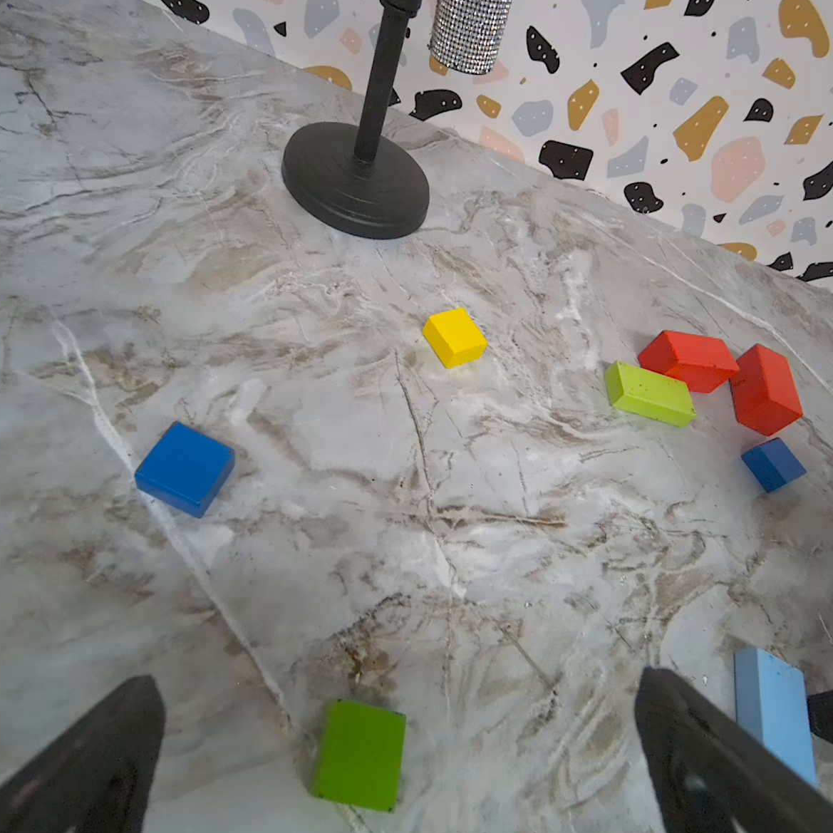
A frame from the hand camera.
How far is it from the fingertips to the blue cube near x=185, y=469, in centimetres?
Distance is 15.2 centimetres.
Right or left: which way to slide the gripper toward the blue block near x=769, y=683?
Right for the blue block near x=769, y=683.
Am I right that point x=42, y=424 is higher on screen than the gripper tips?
Yes.
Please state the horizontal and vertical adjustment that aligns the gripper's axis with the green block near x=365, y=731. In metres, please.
Move the gripper 0.013 metres to the left and 0.087 metres down.
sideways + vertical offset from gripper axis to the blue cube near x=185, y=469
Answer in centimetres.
To line the gripper up with the blue cube near x=185, y=469 in its own frame, it should move 9.2 centimetres to the left and 2.0 centimetres down.
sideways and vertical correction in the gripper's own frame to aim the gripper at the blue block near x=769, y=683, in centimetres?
In the gripper's frame, pointing the fingers straight at the blue block near x=769, y=683 calls for a shift of 18.8 centimetres to the right and 12.9 centimetres down.
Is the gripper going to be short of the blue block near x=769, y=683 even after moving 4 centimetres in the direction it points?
Yes
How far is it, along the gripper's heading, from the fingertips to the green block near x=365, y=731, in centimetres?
Roughly 5.3 centimetres.
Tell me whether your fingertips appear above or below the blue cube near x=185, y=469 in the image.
In the image, the fingertips are below the blue cube near x=185, y=469.
